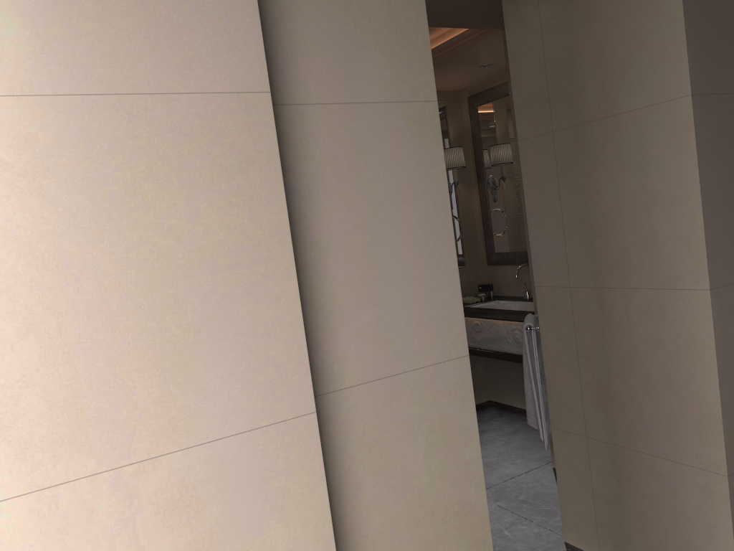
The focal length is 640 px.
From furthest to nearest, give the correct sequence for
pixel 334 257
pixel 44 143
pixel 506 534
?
pixel 506 534
pixel 334 257
pixel 44 143

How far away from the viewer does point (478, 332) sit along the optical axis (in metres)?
4.46

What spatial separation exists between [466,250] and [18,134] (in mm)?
4265

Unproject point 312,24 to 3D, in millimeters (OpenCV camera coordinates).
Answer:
(-118, -550, 1392)

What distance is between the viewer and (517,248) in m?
4.71

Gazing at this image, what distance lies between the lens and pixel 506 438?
426cm

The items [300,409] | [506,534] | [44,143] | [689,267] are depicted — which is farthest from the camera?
[506,534]

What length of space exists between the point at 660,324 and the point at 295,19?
5.45 feet

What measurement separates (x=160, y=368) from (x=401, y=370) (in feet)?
1.93

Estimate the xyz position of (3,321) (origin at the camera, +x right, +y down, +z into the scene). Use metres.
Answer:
(-0.58, 0.07, 1.01)

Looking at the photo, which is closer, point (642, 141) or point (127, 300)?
point (127, 300)

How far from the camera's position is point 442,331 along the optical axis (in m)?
1.56

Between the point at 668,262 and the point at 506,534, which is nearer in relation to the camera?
the point at 668,262

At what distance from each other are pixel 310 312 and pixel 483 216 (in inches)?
148

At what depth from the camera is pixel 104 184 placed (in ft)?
3.55

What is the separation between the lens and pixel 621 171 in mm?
2310

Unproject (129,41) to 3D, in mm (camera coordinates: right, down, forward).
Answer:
(-411, -404, 1100)

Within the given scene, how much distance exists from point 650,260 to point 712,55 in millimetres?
700

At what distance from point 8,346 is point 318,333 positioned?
603mm

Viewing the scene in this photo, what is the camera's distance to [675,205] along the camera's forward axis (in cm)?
214

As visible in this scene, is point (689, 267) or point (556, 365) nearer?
point (689, 267)

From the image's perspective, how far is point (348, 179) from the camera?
143 cm

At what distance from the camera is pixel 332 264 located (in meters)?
1.41
